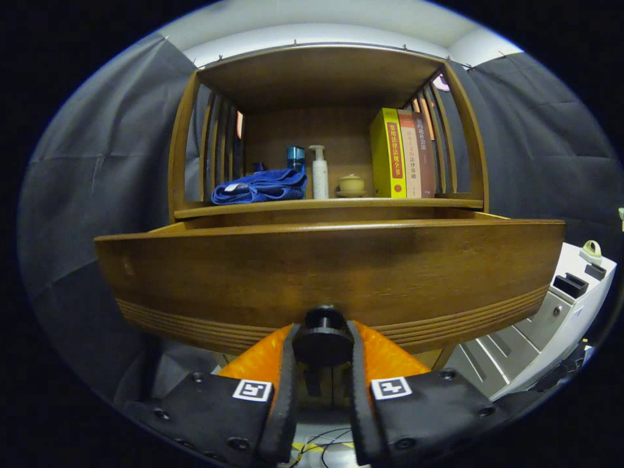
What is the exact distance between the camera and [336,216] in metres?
0.326

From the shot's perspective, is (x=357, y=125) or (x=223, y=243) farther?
(x=357, y=125)

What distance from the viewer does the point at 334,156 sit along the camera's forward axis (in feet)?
2.111

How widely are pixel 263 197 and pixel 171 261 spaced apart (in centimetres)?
29.6

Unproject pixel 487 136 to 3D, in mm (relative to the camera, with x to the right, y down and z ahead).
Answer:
(1063, -721, 834)

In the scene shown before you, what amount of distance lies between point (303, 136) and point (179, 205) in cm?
47.8

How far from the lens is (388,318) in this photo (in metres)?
0.127

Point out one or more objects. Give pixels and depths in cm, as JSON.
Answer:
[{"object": "countertop", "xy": [328, 205], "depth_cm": 30.6}, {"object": "blue cloth", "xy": [259, 186], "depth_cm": 40.2}, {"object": "small lidded jar", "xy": [351, 184], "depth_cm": 58.3}, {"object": "pump bottle", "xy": [319, 172], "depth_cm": 61.3}]

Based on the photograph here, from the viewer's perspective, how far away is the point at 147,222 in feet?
2.385

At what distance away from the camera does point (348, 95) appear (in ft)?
1.758

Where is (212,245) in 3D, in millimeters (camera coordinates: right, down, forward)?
(-63, 8, 125)

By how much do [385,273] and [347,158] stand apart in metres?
0.606

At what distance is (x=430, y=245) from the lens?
11.4cm

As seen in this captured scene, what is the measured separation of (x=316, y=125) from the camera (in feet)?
2.086

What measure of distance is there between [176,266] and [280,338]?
3.72 inches

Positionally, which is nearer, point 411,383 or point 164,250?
point 411,383

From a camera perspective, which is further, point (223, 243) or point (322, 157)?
point (322, 157)

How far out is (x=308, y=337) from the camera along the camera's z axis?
9.9cm
